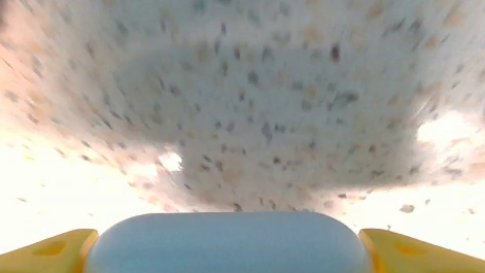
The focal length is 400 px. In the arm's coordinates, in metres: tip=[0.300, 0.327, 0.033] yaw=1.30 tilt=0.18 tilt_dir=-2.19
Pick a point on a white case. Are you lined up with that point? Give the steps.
White case: at (227, 272)
Where the gripper would land: (242, 193)
Offset right in the image ≈ 0.003 m
Offset up in the image ≈ 0.012 m, ignoring height (the point only appears below the landing spot because of the viewpoint)
Image right, in the arm's axes = (cos(yaw), sin(yaw)) = (cos(1.30), sin(1.30)) = (0.267, 0.964)
Image up, in the arm's axes = (-sin(yaw), cos(yaw)) = (-0.964, 0.267)
Move = offset right × image right + offset up × image up = 0.003 × (0.267, 0.964) + 0.012 × (-0.964, 0.267) = (-0.011, 0.006) m
New position = tip + move = (0.300, 0.327) + (-0.011, 0.006) = (0.289, 0.333) m
Distance to move = √((-0.011)² + 0.006²) = 0.013 m
Lined up (within 0.02 m)? 0.013 < 0.02, so yes
